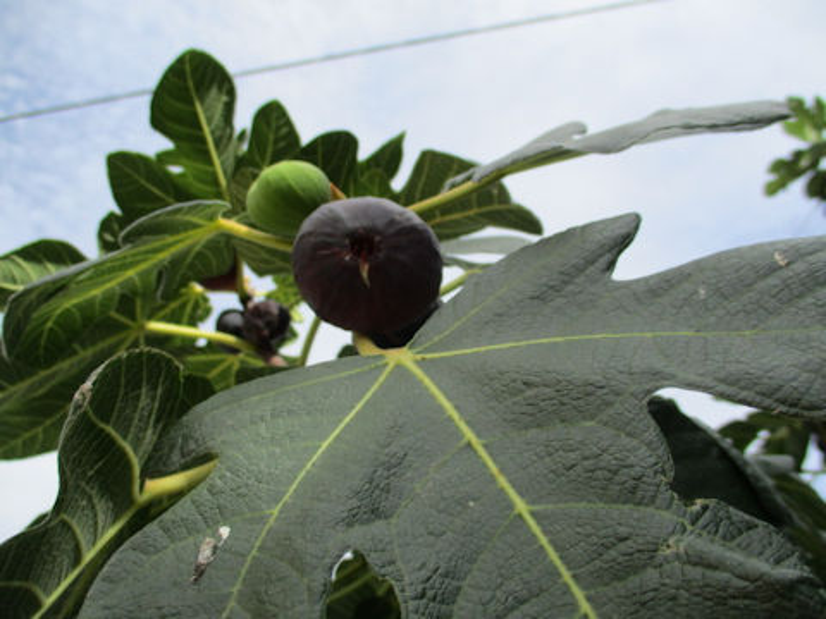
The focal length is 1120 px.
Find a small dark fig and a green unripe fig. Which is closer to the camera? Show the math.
Small dark fig: at (367, 265), depth ≈ 36.9 cm
Green unripe fig: at (286, 196), depth ≈ 41.0 cm
Comparison: 36.9 < 41.0
Answer: small dark fig
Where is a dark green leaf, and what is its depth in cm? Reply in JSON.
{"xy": [628, 136], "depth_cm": 38.0}
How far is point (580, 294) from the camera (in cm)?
34.2
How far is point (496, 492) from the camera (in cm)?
28.9
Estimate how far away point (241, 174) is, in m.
0.508
